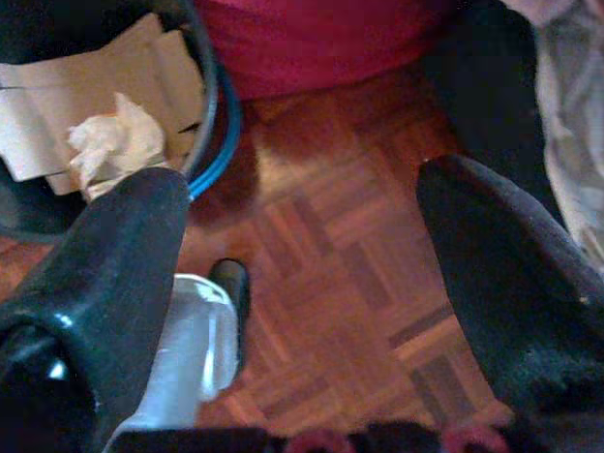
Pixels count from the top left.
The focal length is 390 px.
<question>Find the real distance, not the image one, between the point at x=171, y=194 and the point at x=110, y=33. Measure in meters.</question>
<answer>0.464</answer>
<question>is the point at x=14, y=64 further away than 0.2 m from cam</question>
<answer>yep</answer>
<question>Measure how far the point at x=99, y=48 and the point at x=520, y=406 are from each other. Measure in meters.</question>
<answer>0.548</answer>
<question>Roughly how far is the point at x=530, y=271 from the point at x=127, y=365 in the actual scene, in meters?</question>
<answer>0.069</answer>
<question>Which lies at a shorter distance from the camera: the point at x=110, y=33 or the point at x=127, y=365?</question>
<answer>point at x=127, y=365</answer>
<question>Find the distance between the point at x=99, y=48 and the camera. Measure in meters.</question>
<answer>0.465</answer>
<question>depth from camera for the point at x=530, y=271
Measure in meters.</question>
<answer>0.062</answer>
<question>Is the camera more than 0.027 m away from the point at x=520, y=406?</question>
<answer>yep</answer>
